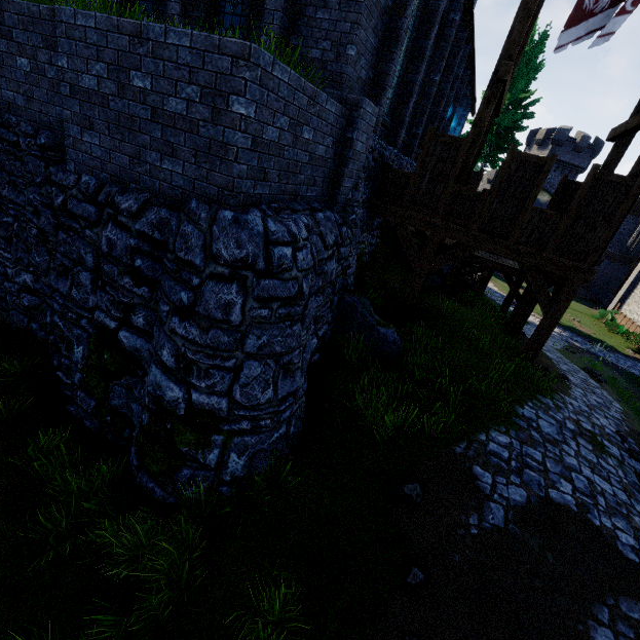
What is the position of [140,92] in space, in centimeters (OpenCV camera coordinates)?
(-254, -319, 468)

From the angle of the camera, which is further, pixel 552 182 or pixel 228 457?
pixel 552 182

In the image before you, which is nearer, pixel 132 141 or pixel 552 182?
pixel 132 141

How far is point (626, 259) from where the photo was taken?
38.5 meters

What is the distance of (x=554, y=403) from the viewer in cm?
774

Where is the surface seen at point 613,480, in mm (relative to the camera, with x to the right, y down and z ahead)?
(5619, 3076, 6219)

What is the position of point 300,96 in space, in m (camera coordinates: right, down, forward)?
(-0.30, -3.41, 5.03)

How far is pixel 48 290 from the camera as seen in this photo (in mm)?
6377

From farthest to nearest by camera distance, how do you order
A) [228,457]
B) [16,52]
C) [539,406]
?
1. [539,406]
2. [16,52]
3. [228,457]

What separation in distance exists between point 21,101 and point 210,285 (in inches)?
209

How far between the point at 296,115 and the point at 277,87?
2.14ft

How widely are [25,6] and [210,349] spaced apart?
615 centimetres

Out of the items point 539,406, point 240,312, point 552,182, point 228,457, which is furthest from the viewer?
point 552,182

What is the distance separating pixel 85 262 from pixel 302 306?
389cm

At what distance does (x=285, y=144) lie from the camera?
17.0ft

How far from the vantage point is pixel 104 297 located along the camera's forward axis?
5677mm

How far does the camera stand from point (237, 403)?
4736 millimetres

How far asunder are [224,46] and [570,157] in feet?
170

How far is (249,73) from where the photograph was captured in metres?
4.02

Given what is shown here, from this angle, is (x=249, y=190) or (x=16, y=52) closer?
(x=249, y=190)

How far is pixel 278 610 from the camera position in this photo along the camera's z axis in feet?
12.4

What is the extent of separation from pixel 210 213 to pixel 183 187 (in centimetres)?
77

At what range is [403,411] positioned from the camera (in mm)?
6259
